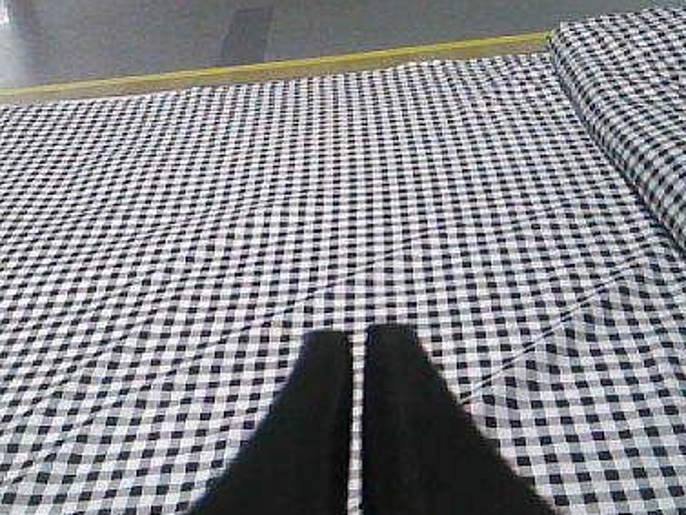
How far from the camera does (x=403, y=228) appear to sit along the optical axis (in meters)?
1.04

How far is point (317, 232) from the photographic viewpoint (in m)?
1.05

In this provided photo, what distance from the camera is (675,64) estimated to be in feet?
3.89

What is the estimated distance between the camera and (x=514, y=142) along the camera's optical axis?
117.8 centimetres

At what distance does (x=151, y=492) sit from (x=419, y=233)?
42.3cm

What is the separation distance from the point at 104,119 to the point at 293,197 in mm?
469

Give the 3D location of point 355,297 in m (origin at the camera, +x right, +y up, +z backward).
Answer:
(0.013, -0.041, -0.936)

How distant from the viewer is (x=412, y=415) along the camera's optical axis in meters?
0.09

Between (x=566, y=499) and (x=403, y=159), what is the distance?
589 mm

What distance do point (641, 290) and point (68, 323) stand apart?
0.58m

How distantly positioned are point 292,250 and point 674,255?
40.9 cm

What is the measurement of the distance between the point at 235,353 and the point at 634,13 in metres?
0.85

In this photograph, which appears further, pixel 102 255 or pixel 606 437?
pixel 102 255

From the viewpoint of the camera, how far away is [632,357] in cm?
79.9

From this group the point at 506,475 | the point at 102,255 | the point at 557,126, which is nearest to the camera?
the point at 506,475

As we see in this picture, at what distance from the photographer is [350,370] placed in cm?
10.4

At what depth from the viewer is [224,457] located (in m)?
0.77

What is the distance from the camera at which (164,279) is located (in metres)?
1.01

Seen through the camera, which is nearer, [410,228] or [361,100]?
[410,228]

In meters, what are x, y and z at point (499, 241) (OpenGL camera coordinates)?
(0.171, 0.018, -0.985)

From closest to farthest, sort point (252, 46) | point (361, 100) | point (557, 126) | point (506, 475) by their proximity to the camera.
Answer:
point (506, 475)
point (557, 126)
point (361, 100)
point (252, 46)

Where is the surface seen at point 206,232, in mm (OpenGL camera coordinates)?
(-164, 31, -1088)
